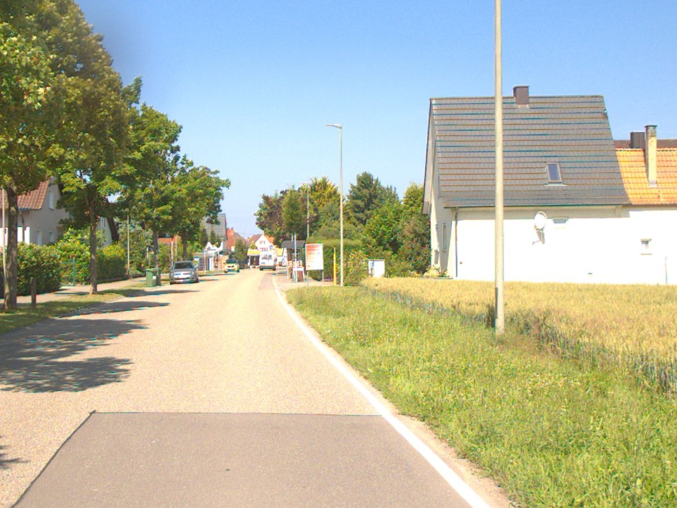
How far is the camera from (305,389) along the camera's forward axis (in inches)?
433

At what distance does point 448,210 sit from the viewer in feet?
163

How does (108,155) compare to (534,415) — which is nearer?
(534,415)

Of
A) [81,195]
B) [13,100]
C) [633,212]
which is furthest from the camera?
[633,212]

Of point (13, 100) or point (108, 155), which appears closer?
point (13, 100)

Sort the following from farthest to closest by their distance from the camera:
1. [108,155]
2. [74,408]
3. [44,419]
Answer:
[108,155] → [74,408] → [44,419]

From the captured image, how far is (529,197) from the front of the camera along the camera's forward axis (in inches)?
1914

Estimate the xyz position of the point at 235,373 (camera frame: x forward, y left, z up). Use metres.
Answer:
(12.24, 1.36, -1.51)

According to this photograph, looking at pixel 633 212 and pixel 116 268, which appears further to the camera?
pixel 116 268

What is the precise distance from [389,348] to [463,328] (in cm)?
478

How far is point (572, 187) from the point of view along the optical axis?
49217 mm

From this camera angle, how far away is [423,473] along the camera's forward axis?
270 inches

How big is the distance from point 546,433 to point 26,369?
837 cm

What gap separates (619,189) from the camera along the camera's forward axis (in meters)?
49.2

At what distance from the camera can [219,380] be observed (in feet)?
37.7

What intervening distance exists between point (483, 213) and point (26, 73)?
3591cm

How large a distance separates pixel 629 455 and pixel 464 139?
4563cm

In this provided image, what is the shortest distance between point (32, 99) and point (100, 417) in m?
7.40

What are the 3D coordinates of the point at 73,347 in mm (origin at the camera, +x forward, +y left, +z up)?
(16148, 4686, -1567)

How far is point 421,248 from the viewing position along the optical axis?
167 ft

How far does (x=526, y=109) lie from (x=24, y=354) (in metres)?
40.9

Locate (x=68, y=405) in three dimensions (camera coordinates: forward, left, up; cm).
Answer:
(958, 283, -151)

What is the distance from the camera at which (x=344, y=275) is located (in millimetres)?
51827
